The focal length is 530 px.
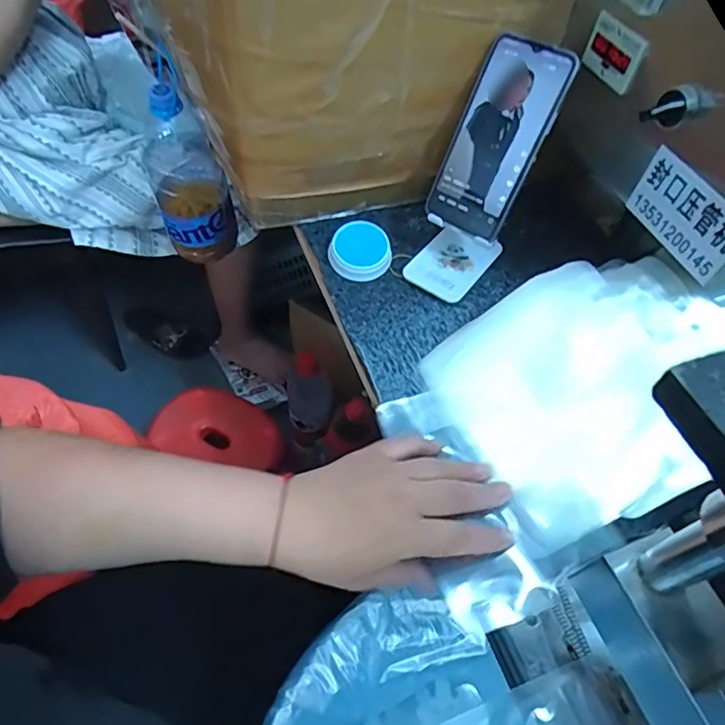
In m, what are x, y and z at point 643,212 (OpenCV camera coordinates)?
(0.237, -0.127, 0.449)

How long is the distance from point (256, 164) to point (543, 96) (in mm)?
261

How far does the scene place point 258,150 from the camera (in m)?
0.495

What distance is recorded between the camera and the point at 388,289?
528mm

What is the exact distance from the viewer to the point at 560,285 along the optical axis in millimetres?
470

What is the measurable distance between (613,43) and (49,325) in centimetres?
112.8

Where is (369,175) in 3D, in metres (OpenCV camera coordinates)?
(0.007, -0.191, 0.542)

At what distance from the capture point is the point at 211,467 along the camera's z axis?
0.379m

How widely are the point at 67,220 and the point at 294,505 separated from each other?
2.461 feet

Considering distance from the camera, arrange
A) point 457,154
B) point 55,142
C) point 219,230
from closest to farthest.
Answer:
point 457,154 → point 219,230 → point 55,142

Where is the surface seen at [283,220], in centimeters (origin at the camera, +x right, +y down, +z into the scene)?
(-8.4, -14.9, 56.2)

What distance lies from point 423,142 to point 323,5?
15.5cm

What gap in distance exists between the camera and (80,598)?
22.41 inches

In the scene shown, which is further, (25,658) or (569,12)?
(569,12)

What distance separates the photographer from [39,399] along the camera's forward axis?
564 millimetres

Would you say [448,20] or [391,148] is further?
[391,148]

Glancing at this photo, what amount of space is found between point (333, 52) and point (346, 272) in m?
0.188

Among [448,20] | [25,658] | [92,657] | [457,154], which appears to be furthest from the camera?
[92,657]

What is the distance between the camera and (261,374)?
1209 millimetres

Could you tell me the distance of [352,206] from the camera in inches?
22.57

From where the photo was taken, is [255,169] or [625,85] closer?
[625,85]

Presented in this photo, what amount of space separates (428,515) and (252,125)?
0.365 meters

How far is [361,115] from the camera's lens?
0.487 meters
